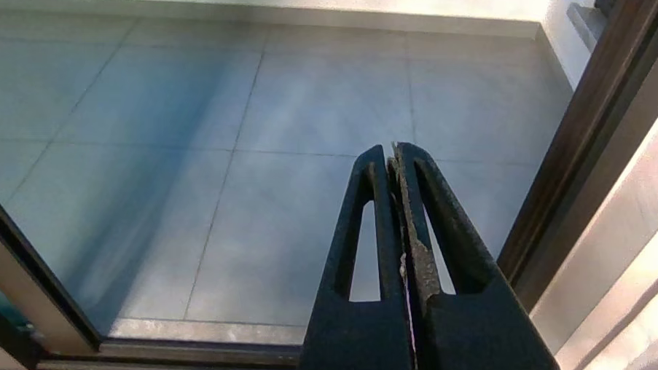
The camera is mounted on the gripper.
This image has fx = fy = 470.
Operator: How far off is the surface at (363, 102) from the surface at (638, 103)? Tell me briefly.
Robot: Approximately 129 centimeters.
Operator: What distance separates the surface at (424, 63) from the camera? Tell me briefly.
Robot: Depth: 183 centimeters.
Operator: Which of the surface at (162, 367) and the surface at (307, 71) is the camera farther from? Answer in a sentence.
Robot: The surface at (307, 71), it's more distant.
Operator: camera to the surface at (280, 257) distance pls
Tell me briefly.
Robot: Roughly 126 centimeters.
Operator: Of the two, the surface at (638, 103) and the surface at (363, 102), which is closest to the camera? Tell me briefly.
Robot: The surface at (638, 103), by the look of it.
